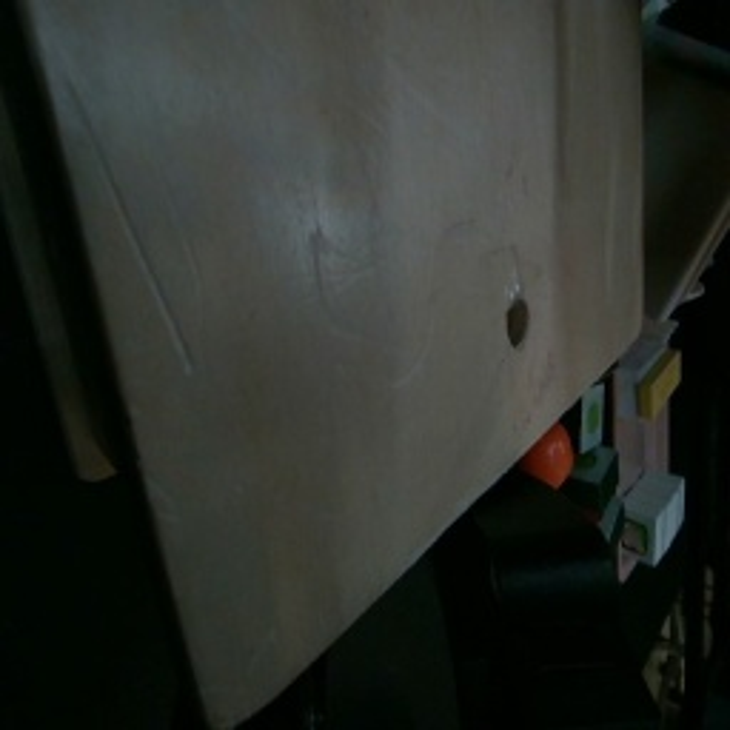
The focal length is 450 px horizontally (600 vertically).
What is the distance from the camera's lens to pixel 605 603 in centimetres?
7.2

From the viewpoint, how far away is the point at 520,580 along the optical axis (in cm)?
7.1

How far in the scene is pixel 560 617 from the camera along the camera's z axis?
0.07m
